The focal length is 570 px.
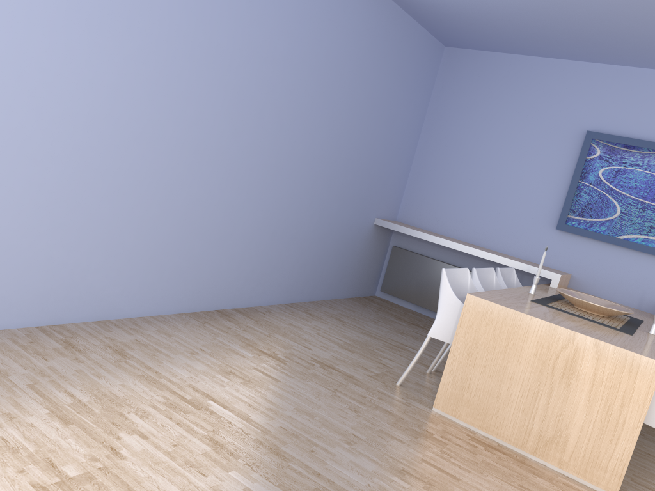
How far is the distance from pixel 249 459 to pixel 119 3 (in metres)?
2.28

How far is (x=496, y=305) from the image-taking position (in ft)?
10.2

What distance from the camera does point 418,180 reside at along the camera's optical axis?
593cm

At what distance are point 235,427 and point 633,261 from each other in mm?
3866

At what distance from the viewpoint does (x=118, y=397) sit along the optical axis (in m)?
2.48

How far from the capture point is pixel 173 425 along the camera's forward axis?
7.78 feet

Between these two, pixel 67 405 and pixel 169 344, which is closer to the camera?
pixel 67 405

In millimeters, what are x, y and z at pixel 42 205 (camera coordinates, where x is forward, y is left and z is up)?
(2834, 1424, 200)

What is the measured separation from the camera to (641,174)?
15.6ft

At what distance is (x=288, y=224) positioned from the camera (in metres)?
4.53

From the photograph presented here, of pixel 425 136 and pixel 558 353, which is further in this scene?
pixel 425 136

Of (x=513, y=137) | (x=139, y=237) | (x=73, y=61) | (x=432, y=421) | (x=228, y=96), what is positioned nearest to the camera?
(x=73, y=61)

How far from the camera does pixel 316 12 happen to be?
407cm

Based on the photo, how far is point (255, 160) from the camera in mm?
4002

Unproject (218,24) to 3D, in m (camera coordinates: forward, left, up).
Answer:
(3.39, 0.65, 1.32)

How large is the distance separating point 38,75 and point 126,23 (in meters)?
0.55

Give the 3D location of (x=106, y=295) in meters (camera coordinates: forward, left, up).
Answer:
(3.30, 1.29, -0.29)

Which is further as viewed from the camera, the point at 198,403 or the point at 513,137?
the point at 513,137

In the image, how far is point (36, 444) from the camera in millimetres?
1999

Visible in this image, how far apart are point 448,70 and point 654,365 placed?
3893 millimetres

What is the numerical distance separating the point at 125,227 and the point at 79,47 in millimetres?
1006

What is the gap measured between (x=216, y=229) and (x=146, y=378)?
4.51 ft

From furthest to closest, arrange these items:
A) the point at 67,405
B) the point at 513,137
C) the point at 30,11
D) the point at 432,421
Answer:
the point at 513,137 > the point at 432,421 > the point at 30,11 > the point at 67,405
